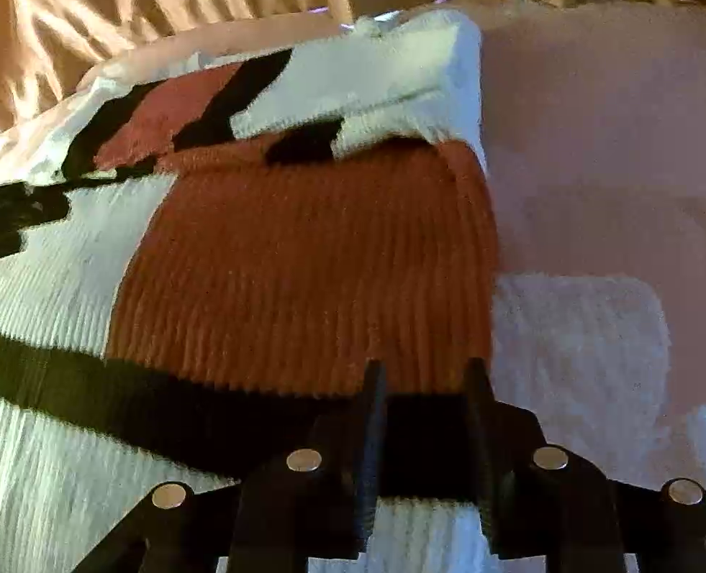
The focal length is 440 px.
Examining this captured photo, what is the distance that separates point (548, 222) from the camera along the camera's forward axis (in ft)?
0.720

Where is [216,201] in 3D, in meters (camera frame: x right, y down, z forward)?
(-0.086, -0.051, 0.264)

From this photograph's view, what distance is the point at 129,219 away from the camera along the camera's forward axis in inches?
11.16

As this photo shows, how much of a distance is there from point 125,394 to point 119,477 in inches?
1.74

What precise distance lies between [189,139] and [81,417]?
0.208m

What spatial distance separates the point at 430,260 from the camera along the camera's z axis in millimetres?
194

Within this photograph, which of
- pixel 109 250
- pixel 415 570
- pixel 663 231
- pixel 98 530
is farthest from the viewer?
pixel 109 250

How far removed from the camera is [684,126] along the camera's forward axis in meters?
0.230

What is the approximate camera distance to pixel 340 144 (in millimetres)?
255

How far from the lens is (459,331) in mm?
171

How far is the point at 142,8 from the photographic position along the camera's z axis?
1.540 feet

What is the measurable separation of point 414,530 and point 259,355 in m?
0.102

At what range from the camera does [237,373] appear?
0.643 ft

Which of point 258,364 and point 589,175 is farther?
point 589,175

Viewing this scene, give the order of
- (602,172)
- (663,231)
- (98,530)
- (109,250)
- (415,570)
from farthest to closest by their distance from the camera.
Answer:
(109,250)
(602,172)
(663,231)
(98,530)
(415,570)

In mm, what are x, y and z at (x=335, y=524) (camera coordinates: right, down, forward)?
(-5, 42, 71)

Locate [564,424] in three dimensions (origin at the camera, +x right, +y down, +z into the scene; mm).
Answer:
(85, 59, 162)

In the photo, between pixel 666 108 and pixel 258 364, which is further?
pixel 666 108

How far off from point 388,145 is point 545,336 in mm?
138

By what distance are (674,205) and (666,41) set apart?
0.750ft

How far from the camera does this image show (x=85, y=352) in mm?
229

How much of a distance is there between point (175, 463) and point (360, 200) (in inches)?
6.30

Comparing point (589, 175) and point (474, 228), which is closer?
point (474, 228)
